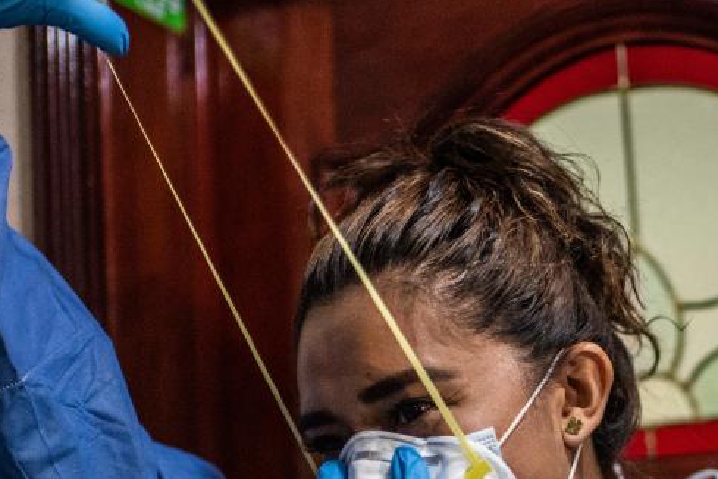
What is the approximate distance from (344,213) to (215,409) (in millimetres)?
405

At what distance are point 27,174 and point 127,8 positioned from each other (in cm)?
24

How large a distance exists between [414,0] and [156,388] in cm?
61

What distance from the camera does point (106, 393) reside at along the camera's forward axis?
1201 mm

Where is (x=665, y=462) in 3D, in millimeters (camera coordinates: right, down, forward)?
(374, 271, 1621)

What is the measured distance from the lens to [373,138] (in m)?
1.79

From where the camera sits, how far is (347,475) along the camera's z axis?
47.9 inches

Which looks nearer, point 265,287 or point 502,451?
point 502,451

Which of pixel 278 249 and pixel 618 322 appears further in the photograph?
pixel 278 249

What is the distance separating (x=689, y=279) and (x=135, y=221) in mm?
686

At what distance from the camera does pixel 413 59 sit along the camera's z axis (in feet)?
5.88

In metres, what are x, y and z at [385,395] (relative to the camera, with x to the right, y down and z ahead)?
(0.02, 0.14, 1.22)

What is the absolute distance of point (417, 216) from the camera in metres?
1.33

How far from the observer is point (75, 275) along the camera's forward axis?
64.7 inches

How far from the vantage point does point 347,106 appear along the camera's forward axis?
181cm

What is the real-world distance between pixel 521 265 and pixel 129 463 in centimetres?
42

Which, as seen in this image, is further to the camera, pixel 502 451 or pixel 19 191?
pixel 19 191

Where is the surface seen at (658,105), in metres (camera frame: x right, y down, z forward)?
(0.38, -0.17, 1.69)

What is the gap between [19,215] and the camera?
166 centimetres

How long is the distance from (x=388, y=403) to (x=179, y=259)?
590mm

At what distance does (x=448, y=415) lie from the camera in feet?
3.81
